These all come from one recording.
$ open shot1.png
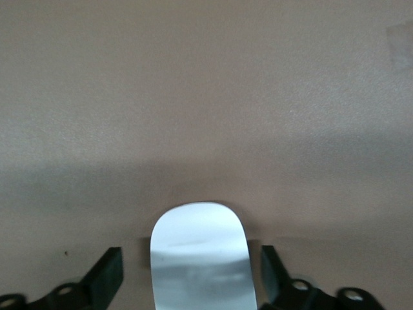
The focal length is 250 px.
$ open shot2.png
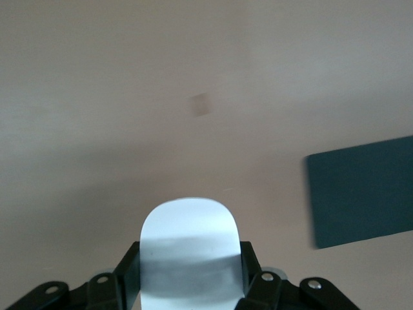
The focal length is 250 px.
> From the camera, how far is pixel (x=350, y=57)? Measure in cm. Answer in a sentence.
I'd say 36.0 cm.
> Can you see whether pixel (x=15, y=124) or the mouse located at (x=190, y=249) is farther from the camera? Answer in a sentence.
That's pixel (x=15, y=124).
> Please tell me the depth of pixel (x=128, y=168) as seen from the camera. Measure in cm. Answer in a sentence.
Its depth is about 37.0 cm.
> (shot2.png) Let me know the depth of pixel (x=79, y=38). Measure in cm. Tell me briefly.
Close to 33.2 cm.
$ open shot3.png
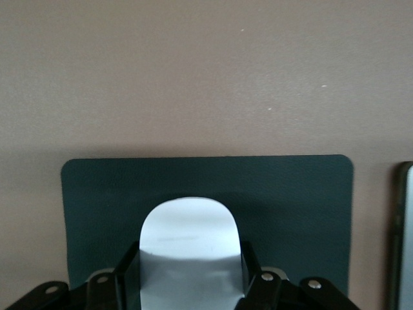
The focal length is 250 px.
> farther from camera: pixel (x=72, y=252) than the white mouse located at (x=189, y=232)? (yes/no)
Yes.
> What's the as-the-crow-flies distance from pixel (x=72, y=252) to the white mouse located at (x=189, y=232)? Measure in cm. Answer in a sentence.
It comes to 9.7 cm.
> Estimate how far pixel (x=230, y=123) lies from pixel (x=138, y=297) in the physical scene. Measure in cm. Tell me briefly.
~12.5 cm
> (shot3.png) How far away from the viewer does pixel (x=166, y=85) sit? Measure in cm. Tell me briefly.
Roughly 16.6 cm.
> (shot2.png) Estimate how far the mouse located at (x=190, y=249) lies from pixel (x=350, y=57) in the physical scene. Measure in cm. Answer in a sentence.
It comes to 36.2 cm.
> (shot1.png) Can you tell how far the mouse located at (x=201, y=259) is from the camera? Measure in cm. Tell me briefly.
Estimated at 15.2 cm.
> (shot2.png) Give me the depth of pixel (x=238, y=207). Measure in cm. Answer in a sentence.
Its depth is about 39.3 cm.
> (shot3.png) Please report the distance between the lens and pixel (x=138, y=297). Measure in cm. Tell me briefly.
Somewhere near 15.3 cm.
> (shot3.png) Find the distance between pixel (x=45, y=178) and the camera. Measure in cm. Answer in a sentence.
Pixel (x=45, y=178) sits about 17.4 cm away.
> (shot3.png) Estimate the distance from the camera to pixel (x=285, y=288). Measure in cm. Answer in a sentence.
I'd say 11.1 cm.
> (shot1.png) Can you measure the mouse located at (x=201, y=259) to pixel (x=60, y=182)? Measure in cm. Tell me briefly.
Looks like 10.2 cm.
